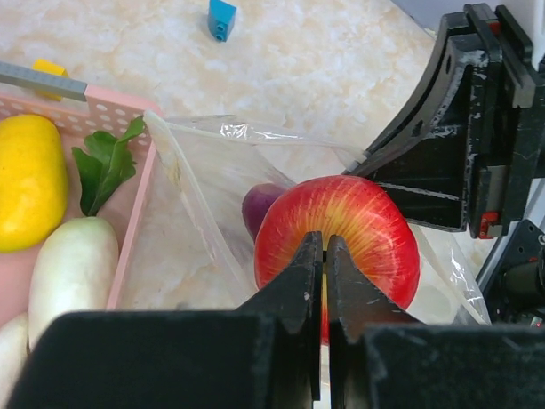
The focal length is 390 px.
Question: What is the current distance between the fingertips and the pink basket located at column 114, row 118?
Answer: The fingertips are 282mm from the pink basket located at column 114, row 118.

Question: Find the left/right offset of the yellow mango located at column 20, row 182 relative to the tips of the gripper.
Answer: Around 242mm left.

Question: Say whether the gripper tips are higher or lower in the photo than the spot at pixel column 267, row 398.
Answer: The gripper tips are higher in the photo.

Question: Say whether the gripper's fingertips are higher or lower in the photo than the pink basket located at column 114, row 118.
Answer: The gripper's fingertips are lower in the photo.

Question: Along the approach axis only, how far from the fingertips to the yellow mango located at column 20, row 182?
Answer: Around 121mm forward.

